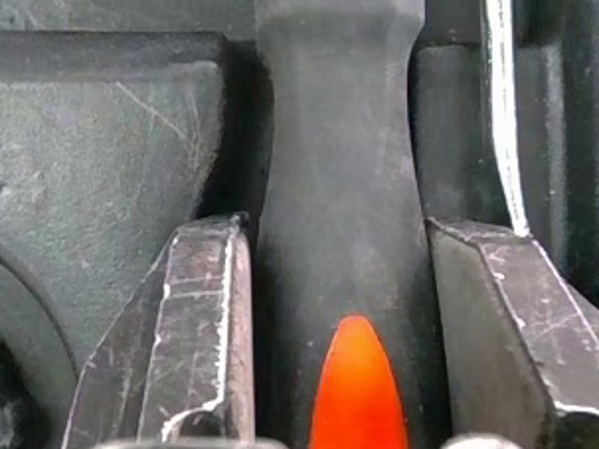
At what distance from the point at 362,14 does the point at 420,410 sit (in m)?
0.044

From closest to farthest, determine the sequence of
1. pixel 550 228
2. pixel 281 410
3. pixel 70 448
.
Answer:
pixel 70 448 → pixel 281 410 → pixel 550 228

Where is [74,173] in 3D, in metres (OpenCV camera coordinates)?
(-0.027, -0.006, 0.092)

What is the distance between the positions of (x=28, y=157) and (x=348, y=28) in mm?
40

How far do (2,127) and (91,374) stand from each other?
0.124 feet

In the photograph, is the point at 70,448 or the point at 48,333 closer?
the point at 70,448

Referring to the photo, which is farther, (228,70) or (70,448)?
(228,70)

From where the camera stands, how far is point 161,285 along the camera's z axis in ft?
0.250

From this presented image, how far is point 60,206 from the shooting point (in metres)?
0.091

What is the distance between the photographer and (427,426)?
0.084m

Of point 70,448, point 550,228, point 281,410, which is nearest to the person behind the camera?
point 70,448

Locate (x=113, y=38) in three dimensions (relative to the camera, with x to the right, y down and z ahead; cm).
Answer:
(-2.3, -2.3, 9.8)

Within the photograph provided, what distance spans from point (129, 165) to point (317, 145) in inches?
0.90

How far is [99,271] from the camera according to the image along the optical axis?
0.092 m

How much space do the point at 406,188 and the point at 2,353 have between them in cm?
5.3

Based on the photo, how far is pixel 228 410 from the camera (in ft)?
0.201

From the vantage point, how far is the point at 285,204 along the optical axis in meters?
0.089

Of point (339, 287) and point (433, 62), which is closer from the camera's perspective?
point (339, 287)

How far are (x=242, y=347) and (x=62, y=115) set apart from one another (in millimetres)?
40

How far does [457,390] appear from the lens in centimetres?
8.3

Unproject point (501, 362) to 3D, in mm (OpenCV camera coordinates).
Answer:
(18, 12, 71)

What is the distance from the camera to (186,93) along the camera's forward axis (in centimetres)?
9.5

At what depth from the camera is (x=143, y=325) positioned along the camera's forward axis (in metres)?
0.071
